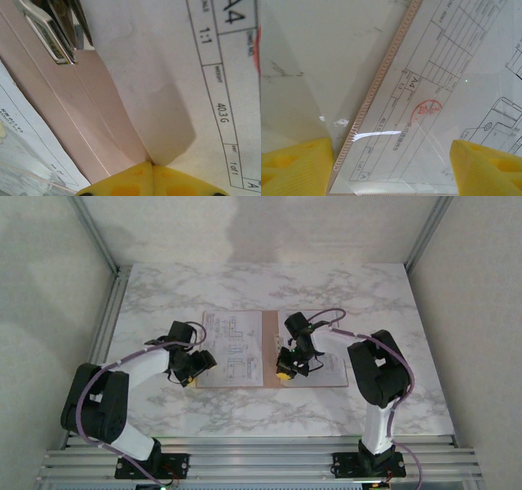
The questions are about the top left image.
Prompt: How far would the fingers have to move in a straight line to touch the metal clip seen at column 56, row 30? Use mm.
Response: 72

